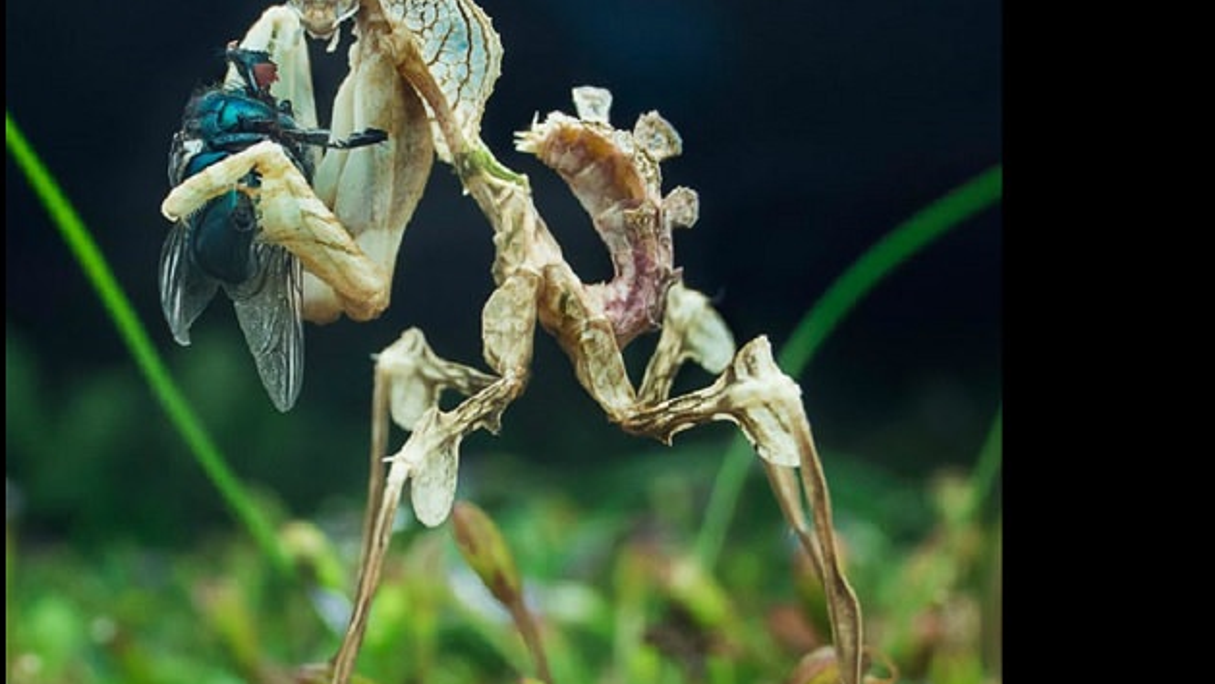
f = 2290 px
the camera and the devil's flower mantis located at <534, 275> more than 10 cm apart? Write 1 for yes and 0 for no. 0
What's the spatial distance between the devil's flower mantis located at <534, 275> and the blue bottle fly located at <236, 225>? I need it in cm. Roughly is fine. 1 cm
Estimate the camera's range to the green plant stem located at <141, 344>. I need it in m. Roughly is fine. 0.09 m
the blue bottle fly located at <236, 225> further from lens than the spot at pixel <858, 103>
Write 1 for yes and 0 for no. 0
